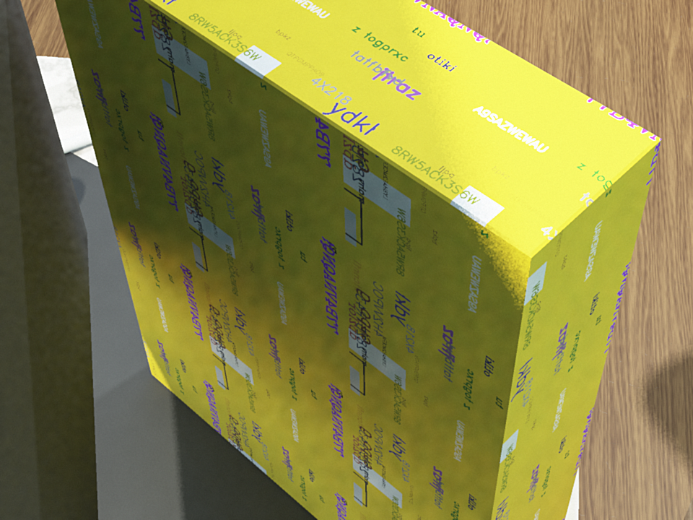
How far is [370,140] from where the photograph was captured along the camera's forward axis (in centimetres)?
33.9

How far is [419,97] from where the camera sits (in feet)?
1.147

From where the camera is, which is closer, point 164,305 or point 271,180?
point 271,180

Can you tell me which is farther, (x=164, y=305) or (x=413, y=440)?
(x=164, y=305)

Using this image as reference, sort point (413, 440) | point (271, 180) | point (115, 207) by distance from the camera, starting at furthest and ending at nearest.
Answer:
point (115, 207) > point (413, 440) > point (271, 180)

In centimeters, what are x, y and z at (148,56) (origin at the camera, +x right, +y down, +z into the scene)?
(-6.6, -6.7, 40.3)

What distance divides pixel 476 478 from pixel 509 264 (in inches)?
4.59

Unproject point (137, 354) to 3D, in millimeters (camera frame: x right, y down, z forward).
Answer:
(-107, 49, 621)

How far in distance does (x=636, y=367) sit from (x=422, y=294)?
46.83 inches

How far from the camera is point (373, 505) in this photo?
1.633ft

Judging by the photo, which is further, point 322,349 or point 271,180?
point 322,349

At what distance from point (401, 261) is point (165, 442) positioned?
0.264 metres

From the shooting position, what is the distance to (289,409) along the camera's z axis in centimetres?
50.2

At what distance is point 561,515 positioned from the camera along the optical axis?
50.4 centimetres

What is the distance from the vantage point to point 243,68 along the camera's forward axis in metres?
0.362

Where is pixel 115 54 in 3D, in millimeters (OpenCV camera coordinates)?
(-80, -71, 420)

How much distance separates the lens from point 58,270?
0.432 meters

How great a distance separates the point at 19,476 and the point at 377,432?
0.542ft

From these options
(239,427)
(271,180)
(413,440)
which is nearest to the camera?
(271,180)

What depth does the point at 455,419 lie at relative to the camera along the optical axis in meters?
0.397

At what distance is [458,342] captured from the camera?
0.366 m

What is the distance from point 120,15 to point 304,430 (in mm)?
192

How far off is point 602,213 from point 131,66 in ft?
0.570
